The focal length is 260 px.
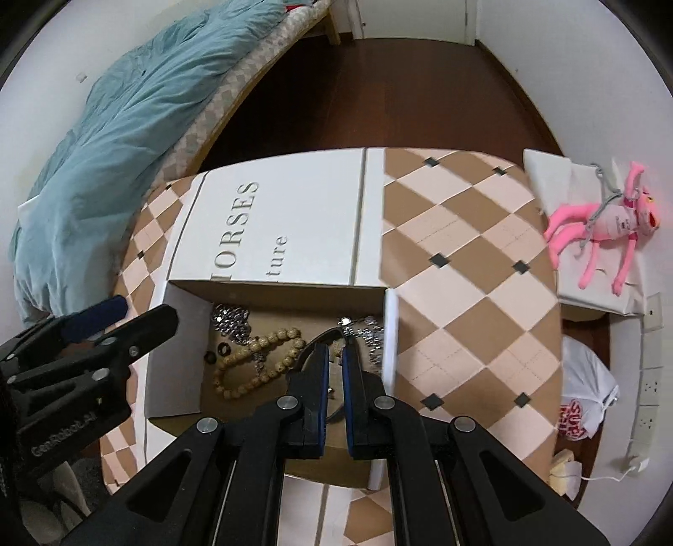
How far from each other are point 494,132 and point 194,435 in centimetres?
122.5

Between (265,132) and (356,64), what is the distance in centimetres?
77.2

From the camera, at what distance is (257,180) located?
0.287 meters

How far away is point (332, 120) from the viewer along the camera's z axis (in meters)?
0.944

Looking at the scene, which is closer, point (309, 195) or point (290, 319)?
point (290, 319)

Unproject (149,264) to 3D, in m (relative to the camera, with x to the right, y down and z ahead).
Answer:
(-0.252, -0.029, 0.286)

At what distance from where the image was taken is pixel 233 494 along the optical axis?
38 millimetres

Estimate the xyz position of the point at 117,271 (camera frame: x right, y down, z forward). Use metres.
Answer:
(-0.339, -0.021, 0.300)

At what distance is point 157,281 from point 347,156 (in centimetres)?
27.6

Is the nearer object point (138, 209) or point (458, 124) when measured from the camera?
point (138, 209)

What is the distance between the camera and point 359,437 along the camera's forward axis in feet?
0.211

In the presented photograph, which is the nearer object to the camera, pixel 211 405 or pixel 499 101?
pixel 211 405

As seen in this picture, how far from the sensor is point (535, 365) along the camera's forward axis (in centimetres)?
16.5

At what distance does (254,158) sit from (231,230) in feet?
2.804

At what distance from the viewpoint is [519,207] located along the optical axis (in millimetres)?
212

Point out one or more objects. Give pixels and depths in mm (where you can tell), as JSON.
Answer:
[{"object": "beads", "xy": [281, 366], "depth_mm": 203}, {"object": "box", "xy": [177, 378], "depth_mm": 185}, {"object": "pink plush toy", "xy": [606, 227]}]

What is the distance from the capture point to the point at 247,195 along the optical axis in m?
0.282

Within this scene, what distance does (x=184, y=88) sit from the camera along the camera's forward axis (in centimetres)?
33.8
